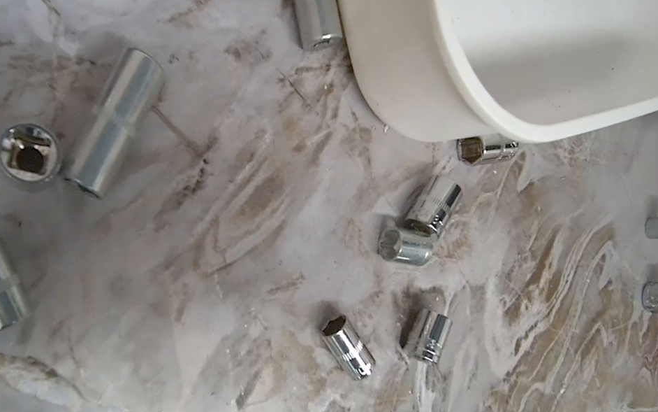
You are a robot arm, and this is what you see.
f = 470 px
| 3D dist the surface at (109, 197) to the surface at (493, 267) | 19.9 centimeters. |
| the surface at (474, 309) / the surface at (103, 285) distance | 18.6 centimeters. |
| the surface at (436, 187) vs the surface at (103, 285) farther | The surface at (436, 187). |
| farther from camera (the surface at (493, 267) vs the surface at (109, 197)) | The surface at (493, 267). |
| distance camera to the surface at (415, 242) | 21.7 centimeters. |
| distance from camera to the surface at (474, 309) | 25.7 centimeters. |
| the surface at (482, 273) z distance from camera | 26.1 centimeters. |
| distance the surface at (436, 187) to the surface at (482, 273) | 6.0 centimeters. |
